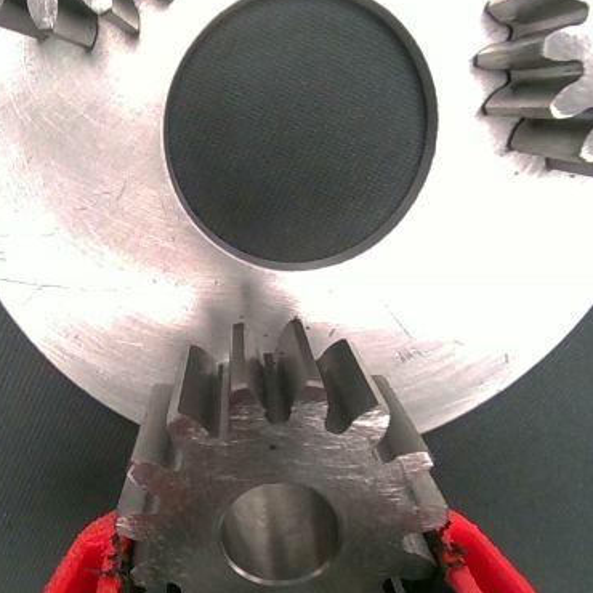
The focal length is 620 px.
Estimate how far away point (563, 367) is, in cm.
13.2
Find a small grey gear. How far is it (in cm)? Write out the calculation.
Location: (281, 523)
Endpoints: (134, 579), (405, 413)
Size in the image = √((405 − 134)² + (579 − 413)²) = 318 px
True size ≈ 4.1 cm
Depth = focal length × true size ÷ size in the image = 620 × 4.1 ÷ 318 = 8.0 cm
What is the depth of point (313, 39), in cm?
11.1
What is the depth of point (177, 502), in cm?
7.6
